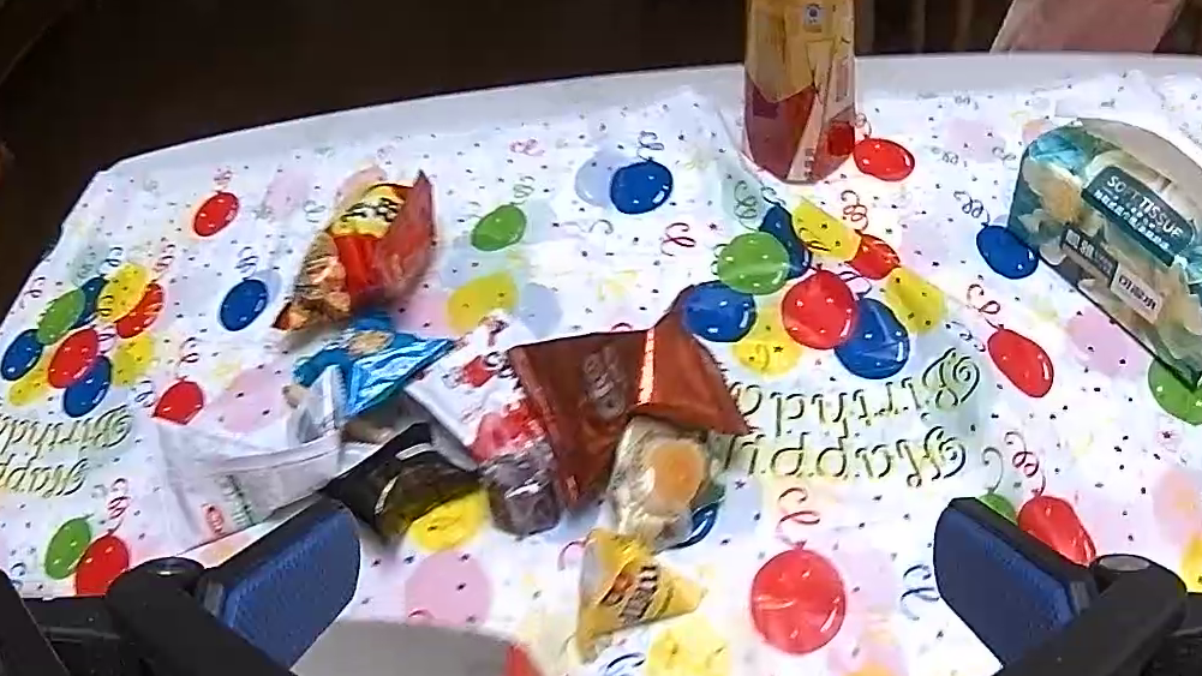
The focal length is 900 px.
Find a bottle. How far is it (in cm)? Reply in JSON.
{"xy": [801, 97], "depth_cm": 52.8}
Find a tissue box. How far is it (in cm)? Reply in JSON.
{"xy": [1141, 222], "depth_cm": 42.6}
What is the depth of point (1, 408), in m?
0.510
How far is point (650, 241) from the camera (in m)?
0.553
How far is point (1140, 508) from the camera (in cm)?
38.9
